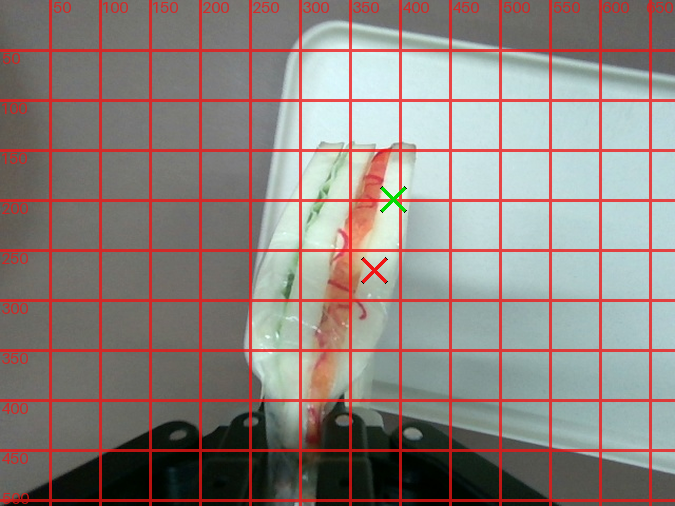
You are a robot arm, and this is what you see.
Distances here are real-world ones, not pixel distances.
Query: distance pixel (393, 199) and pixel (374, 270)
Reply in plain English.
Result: The estimated distance from pixel (374, 270) to pixel (393, 199) is 3.4 cm.
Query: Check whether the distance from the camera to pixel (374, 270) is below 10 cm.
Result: No
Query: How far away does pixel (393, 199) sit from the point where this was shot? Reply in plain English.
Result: The distance from the camera to pixel (393, 199) is 16.0 cm.
